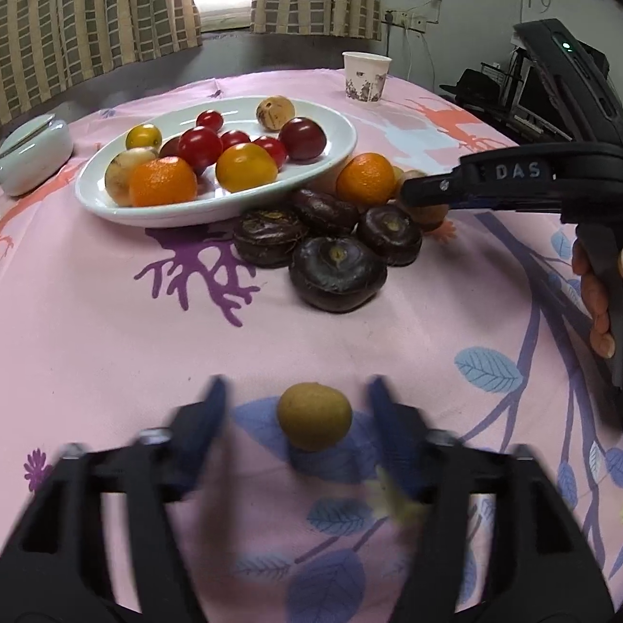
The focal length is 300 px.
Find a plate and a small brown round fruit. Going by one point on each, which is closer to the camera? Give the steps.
Plate: at (335, 144), depth ≈ 23.7 cm
Small brown round fruit: at (315, 415), depth ≈ 9.3 cm
Comparison: 9.3 < 23.7
Closer: small brown round fruit
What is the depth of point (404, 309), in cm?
15.2
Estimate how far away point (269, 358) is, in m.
0.136
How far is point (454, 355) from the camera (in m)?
0.135
